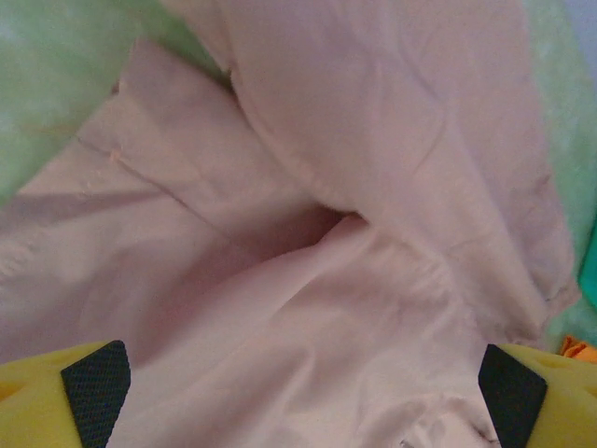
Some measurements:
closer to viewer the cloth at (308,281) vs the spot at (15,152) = spot at (15,152)
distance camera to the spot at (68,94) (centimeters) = 16.2
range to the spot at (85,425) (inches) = 3.2
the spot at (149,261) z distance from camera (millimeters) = 186
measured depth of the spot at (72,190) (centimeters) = 16.5
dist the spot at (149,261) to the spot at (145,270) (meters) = 0.005
